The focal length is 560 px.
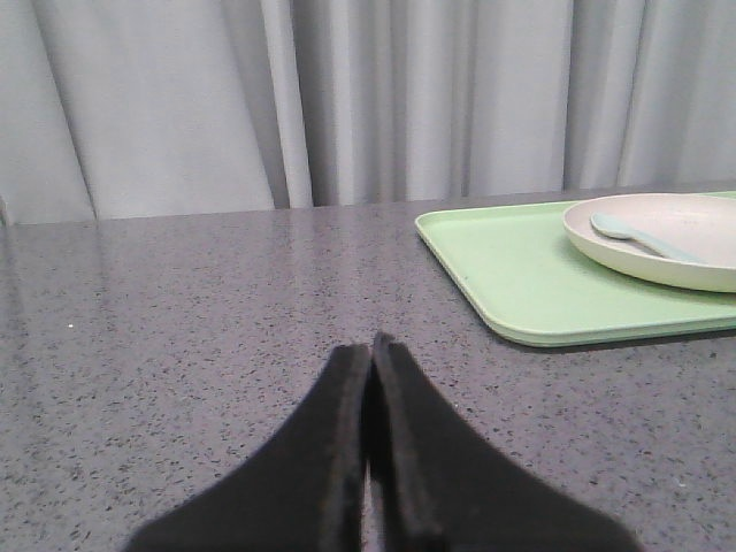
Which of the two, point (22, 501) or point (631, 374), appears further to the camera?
point (631, 374)

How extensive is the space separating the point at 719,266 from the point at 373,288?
22.5cm

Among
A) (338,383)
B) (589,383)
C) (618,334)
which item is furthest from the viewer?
(618,334)

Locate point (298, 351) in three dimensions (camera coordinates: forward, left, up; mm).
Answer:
(334, 42, -60)

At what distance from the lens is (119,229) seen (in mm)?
593

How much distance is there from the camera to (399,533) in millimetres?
68

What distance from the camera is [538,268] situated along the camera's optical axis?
441 millimetres

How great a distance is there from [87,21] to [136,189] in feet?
0.57

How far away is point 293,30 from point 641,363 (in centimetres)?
47.4

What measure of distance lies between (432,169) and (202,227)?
269 millimetres

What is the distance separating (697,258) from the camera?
0.42m

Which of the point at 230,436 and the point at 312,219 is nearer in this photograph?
the point at 230,436

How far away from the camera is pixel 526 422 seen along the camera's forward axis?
0.26 metres

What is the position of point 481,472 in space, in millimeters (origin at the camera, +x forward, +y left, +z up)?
(70, -14, -27)

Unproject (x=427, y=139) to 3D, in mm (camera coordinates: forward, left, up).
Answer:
(648, -67, 127)

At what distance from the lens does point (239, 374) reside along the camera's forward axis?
313 millimetres

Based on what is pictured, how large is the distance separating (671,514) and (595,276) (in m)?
0.23

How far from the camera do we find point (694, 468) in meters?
0.23

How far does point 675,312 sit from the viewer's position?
0.36 m

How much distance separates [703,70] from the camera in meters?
0.67

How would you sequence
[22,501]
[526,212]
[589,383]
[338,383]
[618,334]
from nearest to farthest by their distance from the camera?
[338,383], [22,501], [589,383], [618,334], [526,212]

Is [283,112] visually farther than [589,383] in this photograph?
Yes

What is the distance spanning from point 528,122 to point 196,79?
37.5 cm
